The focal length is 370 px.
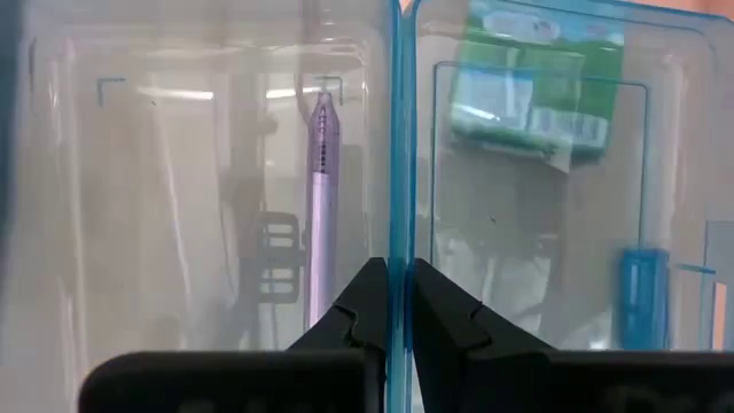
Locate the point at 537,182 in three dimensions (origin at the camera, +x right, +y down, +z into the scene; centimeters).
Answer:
(9.2, -1.4, 19.6)

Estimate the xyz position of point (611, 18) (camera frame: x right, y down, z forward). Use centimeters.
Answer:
(13.4, -10.2, 19.7)

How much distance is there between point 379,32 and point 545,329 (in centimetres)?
18.3

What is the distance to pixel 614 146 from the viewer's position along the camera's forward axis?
0.635ft

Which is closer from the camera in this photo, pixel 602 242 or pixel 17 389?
pixel 602 242

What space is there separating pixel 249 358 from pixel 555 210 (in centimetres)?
19.6

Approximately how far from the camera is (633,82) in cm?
19.4

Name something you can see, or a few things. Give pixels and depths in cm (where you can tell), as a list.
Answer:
- blue eraser (642,291): 18.6 cm
- blue ridge (392,234)
- purple pen (322,195)
- case (538,80): 19.6 cm

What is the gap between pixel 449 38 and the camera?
20.6 centimetres

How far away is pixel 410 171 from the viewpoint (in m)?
0.204

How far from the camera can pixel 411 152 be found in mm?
205

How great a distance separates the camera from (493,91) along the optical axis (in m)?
0.198

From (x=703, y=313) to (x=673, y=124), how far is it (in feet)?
0.313

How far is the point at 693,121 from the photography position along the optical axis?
0.188m

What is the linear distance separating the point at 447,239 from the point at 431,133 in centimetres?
5.8

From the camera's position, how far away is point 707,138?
0.610ft

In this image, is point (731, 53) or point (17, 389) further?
point (17, 389)
